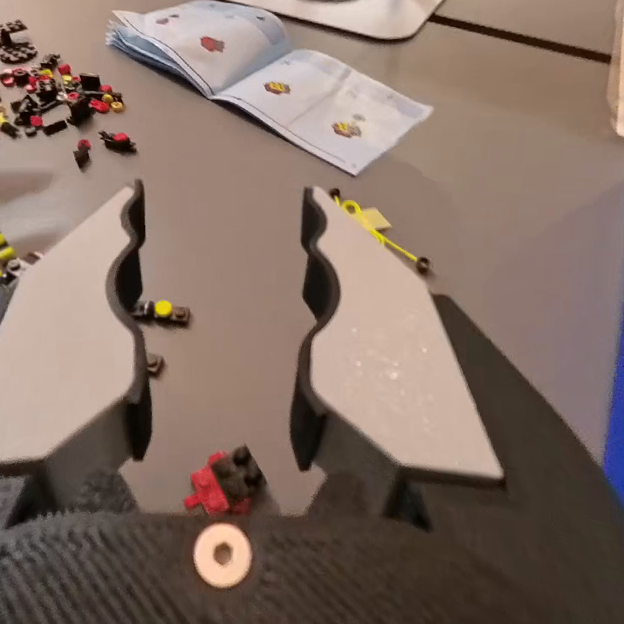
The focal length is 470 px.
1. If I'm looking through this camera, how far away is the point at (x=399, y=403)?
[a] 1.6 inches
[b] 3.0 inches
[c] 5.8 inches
b
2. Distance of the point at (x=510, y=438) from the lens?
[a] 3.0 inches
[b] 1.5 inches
a
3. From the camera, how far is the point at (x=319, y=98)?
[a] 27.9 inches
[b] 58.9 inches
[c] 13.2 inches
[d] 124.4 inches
c
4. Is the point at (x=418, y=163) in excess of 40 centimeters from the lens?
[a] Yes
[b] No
b
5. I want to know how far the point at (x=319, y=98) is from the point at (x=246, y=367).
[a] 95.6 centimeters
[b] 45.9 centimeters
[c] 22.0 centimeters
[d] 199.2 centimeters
c
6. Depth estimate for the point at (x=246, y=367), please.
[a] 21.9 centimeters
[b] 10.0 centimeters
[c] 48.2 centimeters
a
